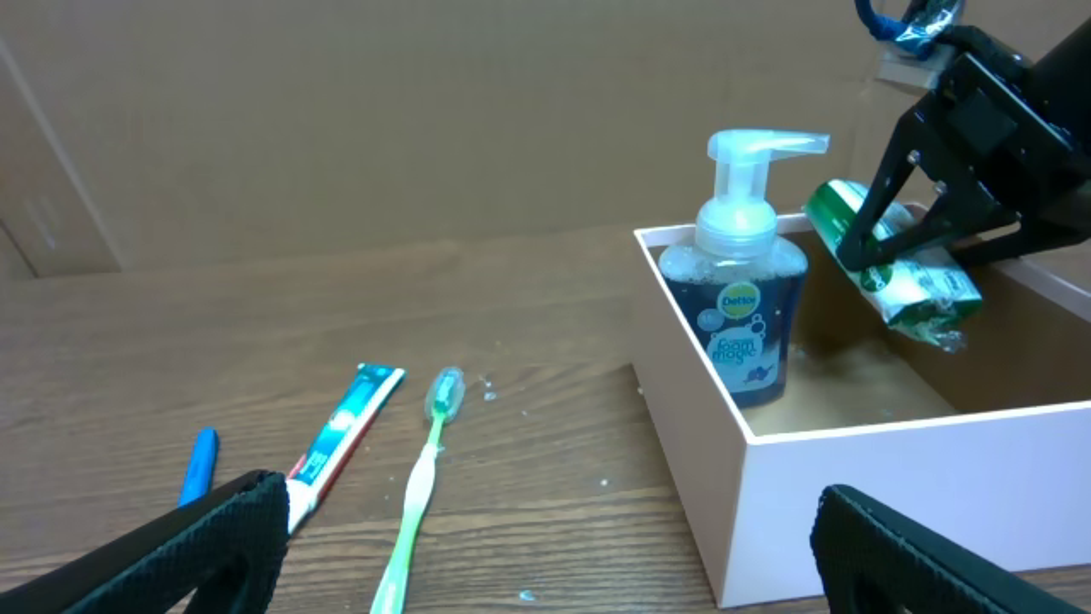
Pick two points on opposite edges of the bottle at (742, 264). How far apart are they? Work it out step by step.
Real span ≈ 7.8 cm
Edge pixels: (664, 251), (803, 275)
Span in the image = √((803 - 664)² + (275 - 251)²) = 141 px
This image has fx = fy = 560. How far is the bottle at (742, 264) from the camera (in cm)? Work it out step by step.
Distance = focal length × real span / span in the image = 560 × 7.8 / 141 = 31.0 cm
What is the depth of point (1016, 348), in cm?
29.4
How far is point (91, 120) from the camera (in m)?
0.53
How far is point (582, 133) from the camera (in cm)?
56.9
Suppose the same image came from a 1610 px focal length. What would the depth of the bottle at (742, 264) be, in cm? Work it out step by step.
Distance = focal length × real span / span in the image = 1610 × 7.8 / 141 = 89.1 cm
